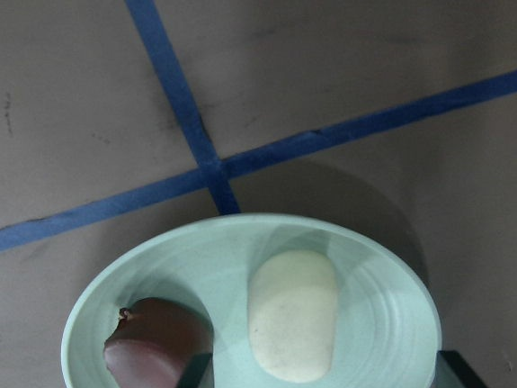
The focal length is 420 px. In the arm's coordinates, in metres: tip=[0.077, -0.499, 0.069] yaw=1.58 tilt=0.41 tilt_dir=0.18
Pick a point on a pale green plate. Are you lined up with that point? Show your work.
Pale green plate: at (200, 265)
Spot straight below the gripper: (312, 313)
Error right in the image ≈ -0.052 m
Error up in the image ≈ 0.006 m
Image right, in the arm's axes = (cos(yaw), sin(yaw)) = (cos(1.58), sin(1.58)) = (-0.009, 1.000)
Image up, in the arm's axes = (-sin(yaw), cos(yaw)) = (-1.000, -0.009)
Move = error right × image right + error up × image up = -0.052 × (-0.009, 1.000) + 0.006 × (-1.000, -0.009) = (-0.006, -0.052) m
New position = tip + move = (0.077, -0.499) + (-0.006, -0.052) = (0.071, -0.551) m
Length of the move = √((-0.006)² + (-0.052)²) = 0.052 m
Lined up (within 0.02 m)? 0.052 ≥ 0.02, so no
